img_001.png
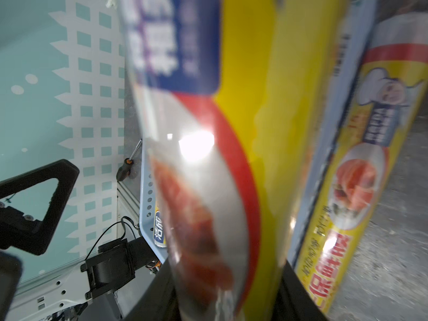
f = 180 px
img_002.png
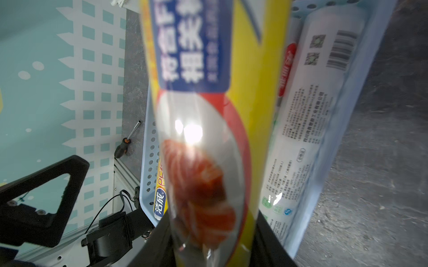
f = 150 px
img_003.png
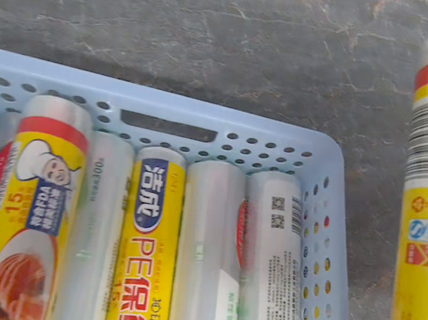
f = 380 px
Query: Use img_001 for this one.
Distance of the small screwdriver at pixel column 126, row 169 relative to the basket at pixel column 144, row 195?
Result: Close to 26.7 cm.
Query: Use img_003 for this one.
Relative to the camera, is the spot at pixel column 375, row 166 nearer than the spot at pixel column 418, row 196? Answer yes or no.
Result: no
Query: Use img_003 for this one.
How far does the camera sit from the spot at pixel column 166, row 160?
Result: About 28.6 cm.
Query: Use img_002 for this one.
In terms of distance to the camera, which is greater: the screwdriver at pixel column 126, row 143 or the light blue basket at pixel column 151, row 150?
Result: The screwdriver is further away.
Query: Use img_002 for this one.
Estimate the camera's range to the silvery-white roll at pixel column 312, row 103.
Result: I'd estimate 13.9 cm.
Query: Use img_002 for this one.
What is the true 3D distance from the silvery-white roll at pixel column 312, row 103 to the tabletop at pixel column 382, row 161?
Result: 8.9 cm or so.
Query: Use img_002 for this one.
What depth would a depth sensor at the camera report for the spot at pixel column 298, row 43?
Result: Approximately 14.7 cm.
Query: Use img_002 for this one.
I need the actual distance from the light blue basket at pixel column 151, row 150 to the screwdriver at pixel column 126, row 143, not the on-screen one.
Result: It comes to 26.8 cm.
